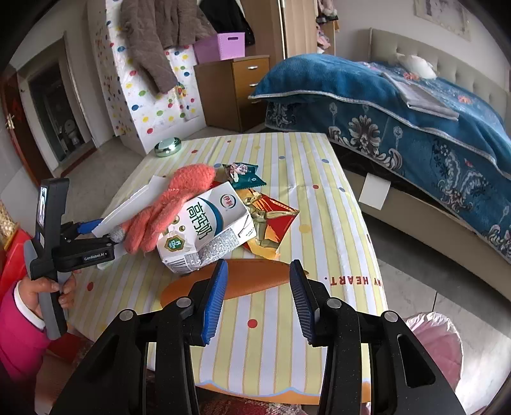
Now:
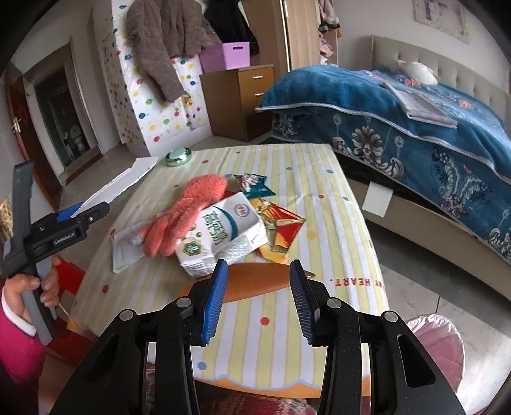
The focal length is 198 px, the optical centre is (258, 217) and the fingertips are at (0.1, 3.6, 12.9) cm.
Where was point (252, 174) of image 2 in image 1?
[242, 163]
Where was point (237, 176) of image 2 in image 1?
[226, 165]
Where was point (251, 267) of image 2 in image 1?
[239, 264]
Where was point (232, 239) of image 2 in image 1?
[217, 233]
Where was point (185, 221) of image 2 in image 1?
[166, 214]
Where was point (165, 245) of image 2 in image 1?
[146, 240]
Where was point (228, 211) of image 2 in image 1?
[213, 203]
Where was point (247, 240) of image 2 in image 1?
[234, 234]
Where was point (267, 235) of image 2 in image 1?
[255, 229]
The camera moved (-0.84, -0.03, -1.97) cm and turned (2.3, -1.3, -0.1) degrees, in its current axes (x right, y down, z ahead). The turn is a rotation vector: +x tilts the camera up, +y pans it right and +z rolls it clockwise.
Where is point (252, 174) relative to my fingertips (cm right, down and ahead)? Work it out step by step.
Same point in image 1: (242, 163)
Lens distortion: small
Corrected for the turn = (242, 163) rotated by (-2.3, 1.3, 0.1) degrees = (247, 172)
Parallax in x = 247 - 252 = -5 px, too small to triangulate
Estimated depth ≈ 32.0 cm
Right of the camera = (x - centre x) * depth / focal length = (252 - 258) * 32.0 / 198 = -1.0 cm
Down from the camera = (y - centre y) * depth / focal length = (174 - 217) * 32.0 / 198 = -6.9 cm
Offset = (right, down, depth) - fingertips = (-1.0, -6.9, 32.0) - (0.1, 3.6, 12.9) = (-1.1, -10.5, 19.1) cm
Between the fingers? no
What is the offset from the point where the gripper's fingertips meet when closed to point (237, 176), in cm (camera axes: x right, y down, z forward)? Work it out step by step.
Same point in image 1: (226, 165)
Lens distortion: small
Corrected for the turn = (226, 165) rotated by (-2.3, 1.3, 0.1) degrees = (231, 174)
Parallax in x = 231 - 237 = -6 px, too small to triangulate
Estimated depth ≈ 32.8 cm
Right of the camera ≈ -3.6 cm
Down from the camera ≈ -6.9 cm
Offset = (right, down, depth) - fingertips = (-3.6, -6.9, 32.8) - (0.1, 3.6, 12.9) = (-3.7, -10.5, 19.9) cm
Between the fingers? no
